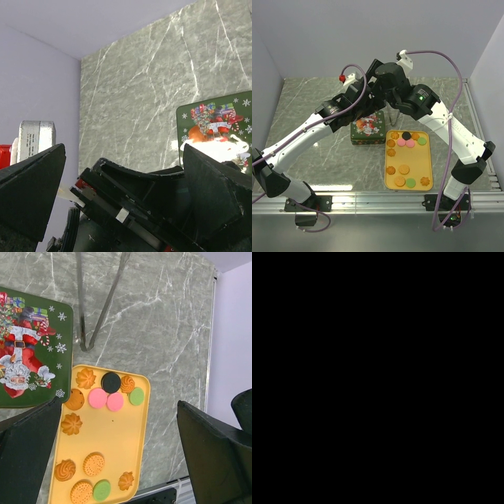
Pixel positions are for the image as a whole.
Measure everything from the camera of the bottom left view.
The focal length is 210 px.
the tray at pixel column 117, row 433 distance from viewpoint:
19 inches
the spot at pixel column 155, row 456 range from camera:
22 inches
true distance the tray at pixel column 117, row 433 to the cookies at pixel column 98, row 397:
4 inches
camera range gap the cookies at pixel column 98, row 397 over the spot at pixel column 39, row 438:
13 inches
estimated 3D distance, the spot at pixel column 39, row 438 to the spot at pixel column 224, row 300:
31 inches
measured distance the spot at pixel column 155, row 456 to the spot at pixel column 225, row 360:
16 inches
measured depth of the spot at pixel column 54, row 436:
5 inches
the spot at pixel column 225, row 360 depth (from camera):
28 inches
